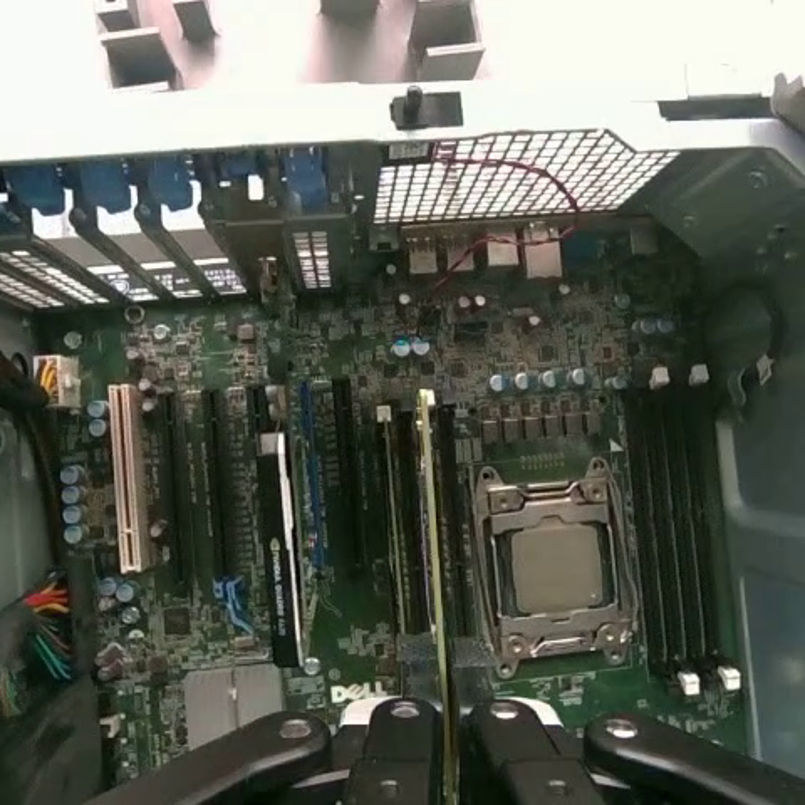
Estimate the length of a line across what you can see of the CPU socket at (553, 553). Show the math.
Real size: about 8.3 cm
Edges: (545, 483), (565, 653)
Size in the image = sqrt((565 - 545)^2 + (653 - 483)^2) = 171 px
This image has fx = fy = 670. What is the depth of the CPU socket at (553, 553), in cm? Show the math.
Depth = focal length * real size / size in the image = 670 * 8.3 / 171 = 32.5 cm
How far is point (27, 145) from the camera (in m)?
0.17
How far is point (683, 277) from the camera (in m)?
0.34
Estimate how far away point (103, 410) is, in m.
0.31
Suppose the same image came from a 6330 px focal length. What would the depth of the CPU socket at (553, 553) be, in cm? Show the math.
Depth = focal length * real size / size in the image = 6330 * 8.3 / 171 = 307.2 cm
